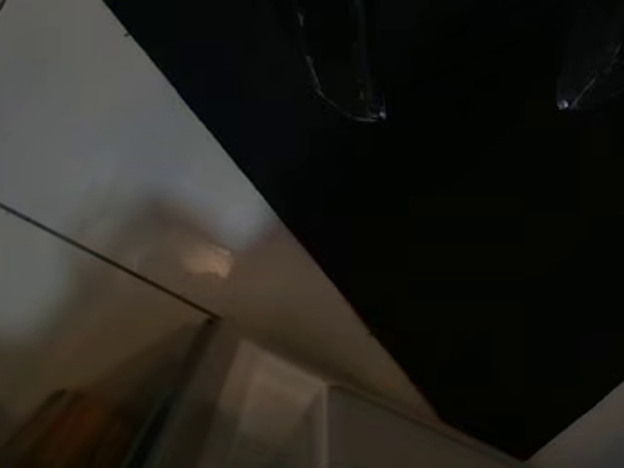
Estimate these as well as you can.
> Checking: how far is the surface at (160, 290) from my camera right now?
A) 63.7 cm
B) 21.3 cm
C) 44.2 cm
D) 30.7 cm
A)
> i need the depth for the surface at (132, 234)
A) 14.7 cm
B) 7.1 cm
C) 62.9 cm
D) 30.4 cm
C)
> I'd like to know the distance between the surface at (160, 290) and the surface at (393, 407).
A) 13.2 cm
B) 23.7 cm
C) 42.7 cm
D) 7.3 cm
B)
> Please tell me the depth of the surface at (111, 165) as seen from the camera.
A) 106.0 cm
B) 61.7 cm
B)
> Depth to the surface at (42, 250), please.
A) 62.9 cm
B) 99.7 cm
A)
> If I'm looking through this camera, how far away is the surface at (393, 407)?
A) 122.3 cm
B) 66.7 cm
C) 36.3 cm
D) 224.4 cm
B)
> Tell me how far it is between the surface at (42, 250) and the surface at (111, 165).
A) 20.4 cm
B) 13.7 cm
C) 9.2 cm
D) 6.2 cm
C)
